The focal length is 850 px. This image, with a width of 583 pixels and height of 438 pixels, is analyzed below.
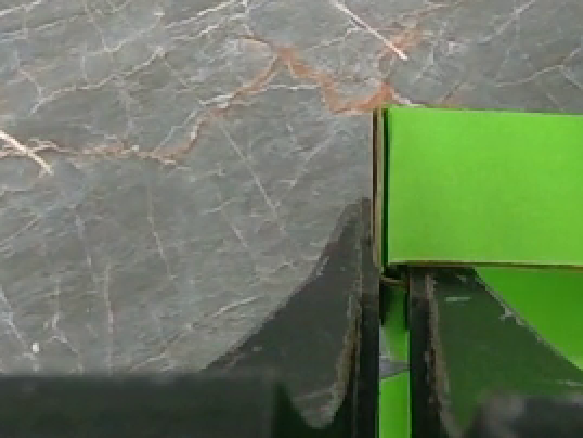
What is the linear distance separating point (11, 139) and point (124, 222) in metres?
0.037

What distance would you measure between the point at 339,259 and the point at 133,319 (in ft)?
0.292

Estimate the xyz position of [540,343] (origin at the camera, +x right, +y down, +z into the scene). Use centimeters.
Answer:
(2.6, 1.3, 8.7)

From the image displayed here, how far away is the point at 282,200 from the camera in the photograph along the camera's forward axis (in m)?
0.199

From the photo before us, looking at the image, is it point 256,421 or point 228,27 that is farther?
point 228,27

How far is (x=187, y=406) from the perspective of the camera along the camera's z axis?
43 millimetres

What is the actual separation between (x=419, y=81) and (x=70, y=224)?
0.088 meters

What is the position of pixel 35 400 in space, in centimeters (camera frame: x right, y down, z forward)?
(-1.0, 0.7, 3.7)

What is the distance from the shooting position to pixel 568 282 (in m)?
0.175

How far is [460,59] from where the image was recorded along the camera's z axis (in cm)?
20.0

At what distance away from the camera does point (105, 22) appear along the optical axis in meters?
0.219

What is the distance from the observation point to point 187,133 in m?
0.207

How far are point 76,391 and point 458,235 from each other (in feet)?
0.245

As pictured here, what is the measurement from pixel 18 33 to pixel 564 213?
164 mm

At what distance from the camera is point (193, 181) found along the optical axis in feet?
0.669

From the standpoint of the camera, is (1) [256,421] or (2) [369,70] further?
(2) [369,70]

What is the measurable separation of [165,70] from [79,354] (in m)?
0.069

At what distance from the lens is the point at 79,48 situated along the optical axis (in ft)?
0.716

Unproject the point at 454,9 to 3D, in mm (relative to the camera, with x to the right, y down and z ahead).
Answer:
(40, -52, 203)

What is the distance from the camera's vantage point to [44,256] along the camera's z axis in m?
0.206
